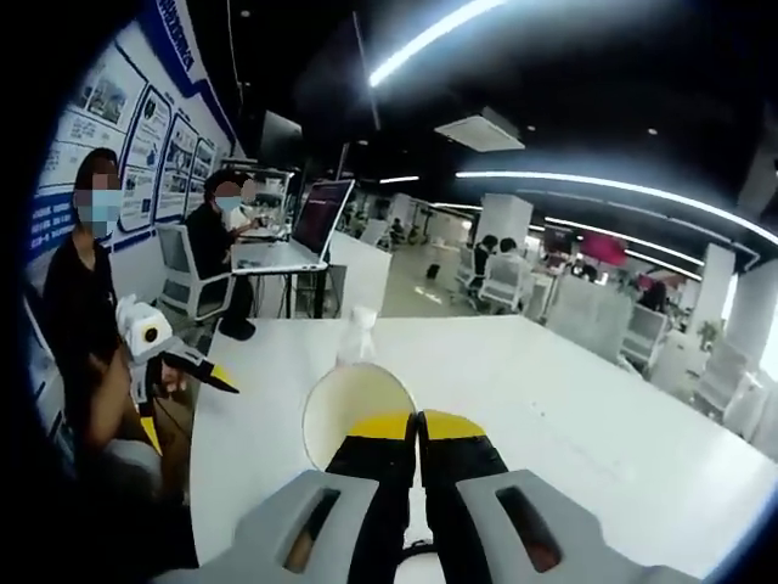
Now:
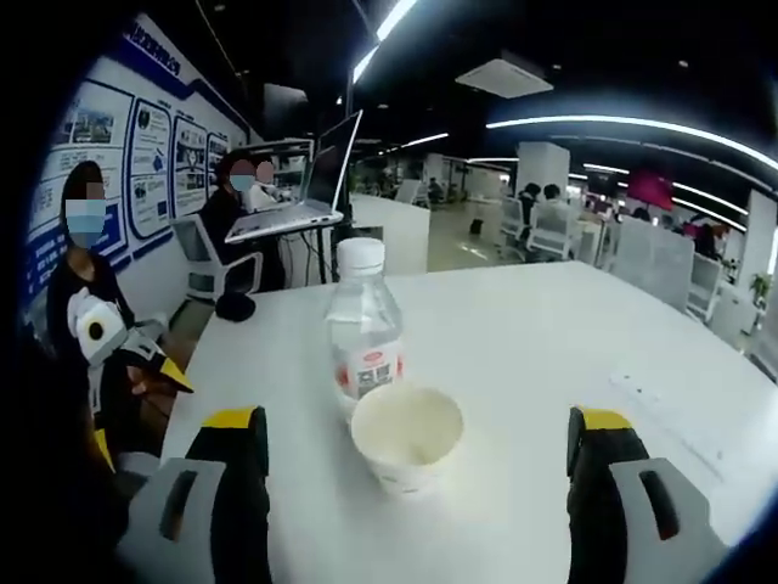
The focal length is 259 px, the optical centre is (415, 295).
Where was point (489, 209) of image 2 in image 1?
[447, 256]
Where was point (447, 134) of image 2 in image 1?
[418, 177]
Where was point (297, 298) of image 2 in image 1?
[288, 328]
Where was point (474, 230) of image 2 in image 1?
[431, 274]
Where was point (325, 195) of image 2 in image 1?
[312, 243]
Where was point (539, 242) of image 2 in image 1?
[490, 292]
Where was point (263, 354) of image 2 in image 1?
[268, 368]
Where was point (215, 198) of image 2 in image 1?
[201, 212]
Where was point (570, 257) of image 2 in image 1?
[519, 308]
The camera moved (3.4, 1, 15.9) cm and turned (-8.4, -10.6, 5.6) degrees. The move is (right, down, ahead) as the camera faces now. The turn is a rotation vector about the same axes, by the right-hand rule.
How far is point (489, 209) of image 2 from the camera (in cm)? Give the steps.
In image 1: (447, 256)
Lens distortion: small
With the camera's turn undone = (447, 256) rotated by (8.4, 10.6, -5.6) degrees = (493, 208)
Parallax in x = 493 − 489 = 4 px, too small to triangulate
Estimated depth ≈ 453.2 cm
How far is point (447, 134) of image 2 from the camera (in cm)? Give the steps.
In image 1: (418, 177)
Lens distortion: too large to triangulate
Estimated depth ≈ 472.5 cm
